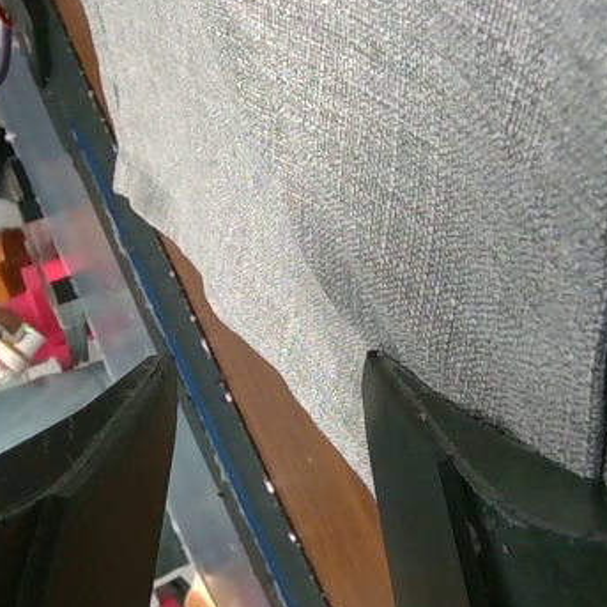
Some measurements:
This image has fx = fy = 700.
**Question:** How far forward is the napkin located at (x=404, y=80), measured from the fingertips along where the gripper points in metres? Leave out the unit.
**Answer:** 0.005

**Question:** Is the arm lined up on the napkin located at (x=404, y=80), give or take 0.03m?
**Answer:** no

